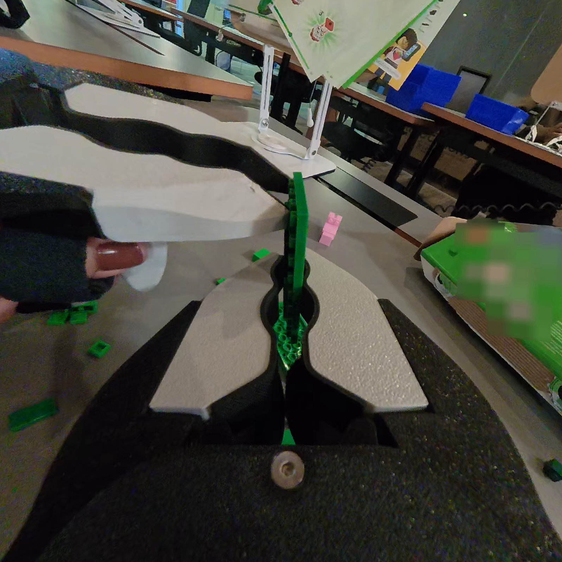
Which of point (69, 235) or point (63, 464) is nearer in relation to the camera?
point (63, 464)

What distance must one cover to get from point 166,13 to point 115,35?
347.1 cm

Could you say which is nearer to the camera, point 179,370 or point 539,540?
point 539,540

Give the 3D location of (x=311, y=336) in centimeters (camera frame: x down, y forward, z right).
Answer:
(1.6, 8.2, 0.9)

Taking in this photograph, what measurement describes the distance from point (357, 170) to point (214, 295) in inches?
22.39

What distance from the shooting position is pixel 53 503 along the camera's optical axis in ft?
0.169

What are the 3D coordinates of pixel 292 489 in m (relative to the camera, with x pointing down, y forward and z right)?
(0.035, 0.048, 0.002)

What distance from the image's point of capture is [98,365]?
0.164 meters

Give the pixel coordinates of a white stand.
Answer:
(294, 142)

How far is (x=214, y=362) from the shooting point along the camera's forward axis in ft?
0.247

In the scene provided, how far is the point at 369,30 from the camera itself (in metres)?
0.326

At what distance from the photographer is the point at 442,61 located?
9.798 ft

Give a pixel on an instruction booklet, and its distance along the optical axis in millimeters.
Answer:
(367, 3), 322 millimeters

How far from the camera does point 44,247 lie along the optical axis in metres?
0.082

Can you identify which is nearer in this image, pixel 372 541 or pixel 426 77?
pixel 372 541

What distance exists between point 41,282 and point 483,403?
4.79 inches

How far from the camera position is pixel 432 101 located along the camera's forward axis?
153.6 cm

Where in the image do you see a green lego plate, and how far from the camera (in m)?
(298,215), 0.084 m

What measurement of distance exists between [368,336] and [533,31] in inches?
164.73

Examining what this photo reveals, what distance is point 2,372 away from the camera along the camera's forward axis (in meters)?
0.150
